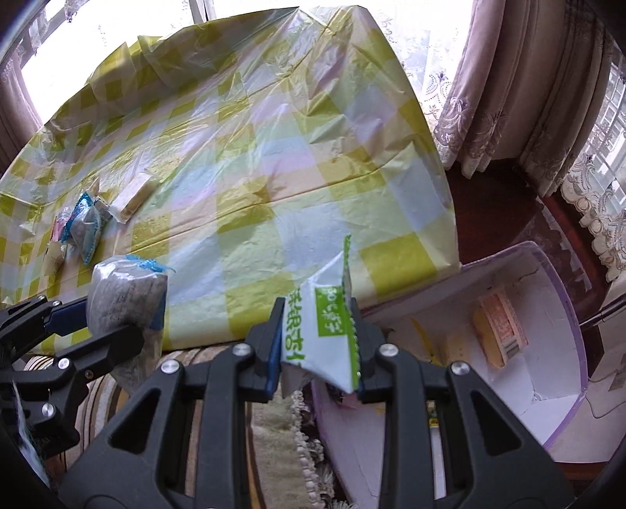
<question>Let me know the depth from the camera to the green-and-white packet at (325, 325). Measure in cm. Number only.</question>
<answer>8.3</answer>
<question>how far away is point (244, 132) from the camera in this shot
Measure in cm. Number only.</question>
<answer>28.6</answer>
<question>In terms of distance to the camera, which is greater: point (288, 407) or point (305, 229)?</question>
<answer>point (305, 229)</answer>
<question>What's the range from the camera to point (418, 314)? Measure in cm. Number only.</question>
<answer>27.9</answer>
